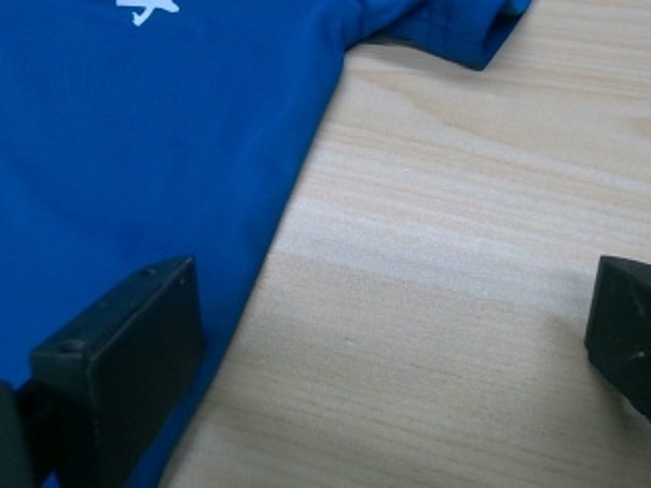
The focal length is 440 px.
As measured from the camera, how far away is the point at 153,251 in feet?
0.399

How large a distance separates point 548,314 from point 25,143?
162 millimetres

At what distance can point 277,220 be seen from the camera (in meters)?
0.121

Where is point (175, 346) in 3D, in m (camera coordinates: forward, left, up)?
(0.078, 0.026, -0.018)

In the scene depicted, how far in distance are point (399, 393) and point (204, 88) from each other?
0.115 m

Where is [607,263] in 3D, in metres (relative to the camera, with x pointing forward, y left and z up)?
(0.076, -0.051, -0.003)

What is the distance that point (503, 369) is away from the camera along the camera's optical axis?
9.6 centimetres

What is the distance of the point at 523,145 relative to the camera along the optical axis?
125 millimetres

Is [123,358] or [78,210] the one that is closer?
[123,358]

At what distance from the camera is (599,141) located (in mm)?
123

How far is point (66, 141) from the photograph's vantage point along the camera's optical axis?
0.145m

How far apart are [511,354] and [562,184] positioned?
52 millimetres

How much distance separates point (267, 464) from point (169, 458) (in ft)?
0.069

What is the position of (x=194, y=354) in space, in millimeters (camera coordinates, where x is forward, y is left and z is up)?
(88, 25, -22)

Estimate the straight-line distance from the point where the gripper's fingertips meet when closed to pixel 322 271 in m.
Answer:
0.017

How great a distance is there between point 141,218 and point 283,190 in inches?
1.61

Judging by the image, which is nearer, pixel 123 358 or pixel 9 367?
pixel 123 358

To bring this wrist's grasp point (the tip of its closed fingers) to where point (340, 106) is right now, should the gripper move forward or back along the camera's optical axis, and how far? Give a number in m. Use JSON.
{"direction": "forward", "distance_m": 0.028}

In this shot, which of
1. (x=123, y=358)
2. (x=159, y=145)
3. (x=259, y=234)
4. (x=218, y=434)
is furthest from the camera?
(x=159, y=145)

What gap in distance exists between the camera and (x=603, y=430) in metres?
0.088

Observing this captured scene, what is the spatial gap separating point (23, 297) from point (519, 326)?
0.411 feet

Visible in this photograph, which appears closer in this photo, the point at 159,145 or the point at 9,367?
the point at 9,367

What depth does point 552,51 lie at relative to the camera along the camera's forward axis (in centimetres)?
14.3

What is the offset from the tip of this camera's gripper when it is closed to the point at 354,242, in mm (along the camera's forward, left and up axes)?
(4, 8, 7)

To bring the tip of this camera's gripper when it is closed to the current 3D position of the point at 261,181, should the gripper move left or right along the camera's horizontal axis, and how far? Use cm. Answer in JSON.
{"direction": "left", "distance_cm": 3.4}

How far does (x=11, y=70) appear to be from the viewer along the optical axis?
0.164m

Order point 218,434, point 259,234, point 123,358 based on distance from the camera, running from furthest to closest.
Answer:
point 259,234, point 218,434, point 123,358
